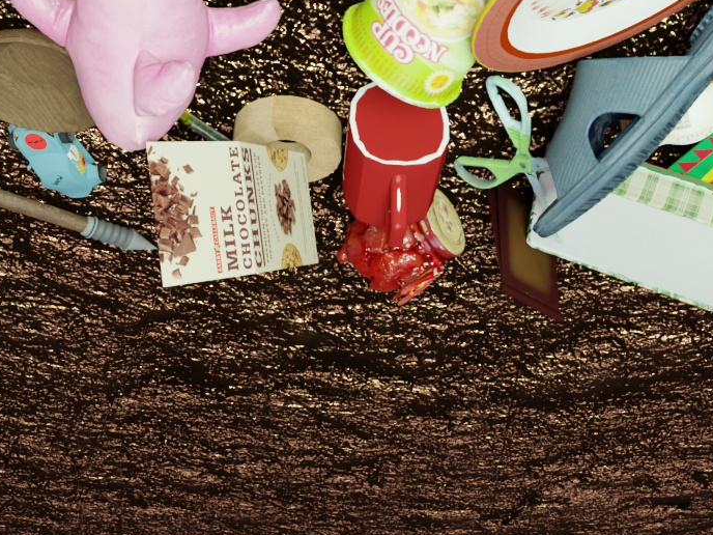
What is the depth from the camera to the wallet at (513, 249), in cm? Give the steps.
Opposite edges: (489, 190), (562, 320)
Real size across the view ≈ 14.0 cm
Size in the image = √((562 - 489)² + (320 - 190)²) = 149 px
Focal length ≈ 950 px
Distance = focal length × real size / size in the image = 950 × 14.0 / 149 = 89.3 cm
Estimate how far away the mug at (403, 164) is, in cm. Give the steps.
Opposite edges: (389, 94), (389, 246)
Real size across the view ≈ 12.5 cm
Size in the image = 246 - 94 = 152 px
Distance = focal length × real size / size in the image = 950 × 12.5 / 152 = 78.1 cm
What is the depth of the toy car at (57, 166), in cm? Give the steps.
Opposite edges: (14, 125), (79, 198)
Real size across the view ≈ 8.7 cm
Size in the image = √((79 - 14)² + (198 - 125)²) = 98 px
Distance = focal length × real size / size in the image = 950 × 8.7 / 98 = 84.3 cm
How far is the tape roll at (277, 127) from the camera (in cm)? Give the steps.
Opposite edges: (241, 109), (340, 163)
Real size across the view ≈ 9.7 cm
Size in the image = √((340 - 241)² + (163 - 109)²) = 113 px
Distance = focal length × real size / size in the image = 950 × 9.7 / 113 = 81.5 cm
